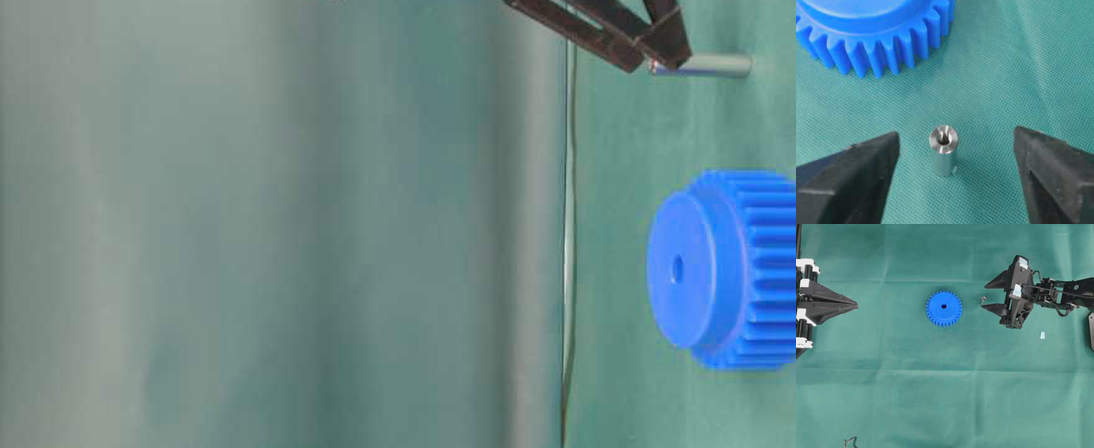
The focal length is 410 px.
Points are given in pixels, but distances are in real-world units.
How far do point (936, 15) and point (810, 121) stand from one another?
8.1cm

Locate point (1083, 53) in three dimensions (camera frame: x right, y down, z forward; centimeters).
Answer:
(7.4, -3.1, 21.9)

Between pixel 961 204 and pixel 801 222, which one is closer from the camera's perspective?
pixel 801 222

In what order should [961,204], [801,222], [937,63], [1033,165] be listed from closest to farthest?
1. [801,222]
2. [1033,165]
3. [961,204]
4. [937,63]

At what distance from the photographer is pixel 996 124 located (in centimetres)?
20.6

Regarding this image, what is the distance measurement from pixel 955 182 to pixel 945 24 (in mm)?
79

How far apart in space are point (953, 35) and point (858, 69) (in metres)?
0.054

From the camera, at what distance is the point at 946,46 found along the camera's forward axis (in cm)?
22.1

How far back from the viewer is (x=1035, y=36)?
8.76 inches

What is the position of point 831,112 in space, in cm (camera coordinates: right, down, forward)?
(-5.7, 0.0, 20.9)

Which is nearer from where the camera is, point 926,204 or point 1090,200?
point 1090,200

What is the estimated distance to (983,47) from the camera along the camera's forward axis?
220mm

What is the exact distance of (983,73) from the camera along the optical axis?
0.707ft

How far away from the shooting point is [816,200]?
8.6 cm

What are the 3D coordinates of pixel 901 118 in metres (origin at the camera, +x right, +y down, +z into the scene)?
(-0.022, 0.003, 0.208)

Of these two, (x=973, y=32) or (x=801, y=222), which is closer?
(x=801, y=222)

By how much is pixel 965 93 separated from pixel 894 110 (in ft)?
0.122

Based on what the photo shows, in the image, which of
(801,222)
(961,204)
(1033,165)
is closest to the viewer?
(801,222)

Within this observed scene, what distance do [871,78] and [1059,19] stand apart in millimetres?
107

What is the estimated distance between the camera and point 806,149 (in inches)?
7.96

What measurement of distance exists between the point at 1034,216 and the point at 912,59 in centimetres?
10.4

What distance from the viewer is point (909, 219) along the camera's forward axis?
19.1 cm

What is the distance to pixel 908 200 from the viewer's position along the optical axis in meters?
0.194
